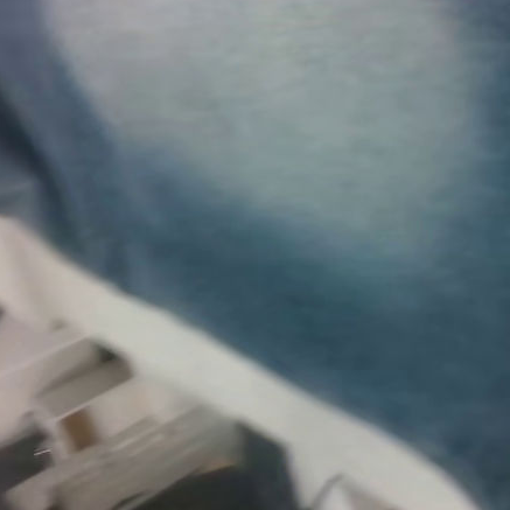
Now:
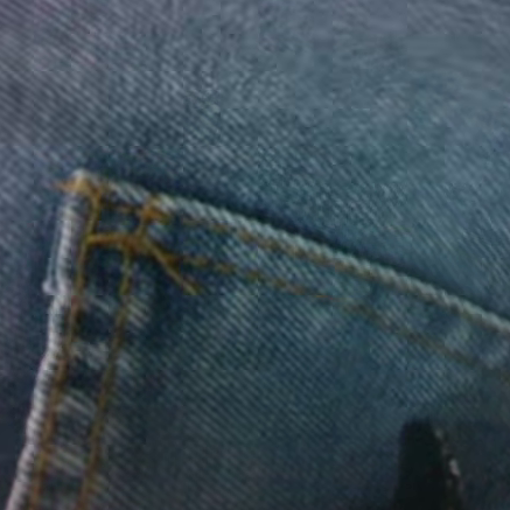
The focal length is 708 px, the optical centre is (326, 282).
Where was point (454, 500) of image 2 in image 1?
on the gripper
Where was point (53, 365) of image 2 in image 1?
out of view
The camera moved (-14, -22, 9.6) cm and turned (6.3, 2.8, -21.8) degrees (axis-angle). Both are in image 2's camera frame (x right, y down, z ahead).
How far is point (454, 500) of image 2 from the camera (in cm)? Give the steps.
Match in image 1: it moves with the camera, so can't triangulate
Depth ≈ 9.9 cm
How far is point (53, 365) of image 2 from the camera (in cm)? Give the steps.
Match in image 1: out of view, so can't triangulate
Depth ≈ 11.6 cm
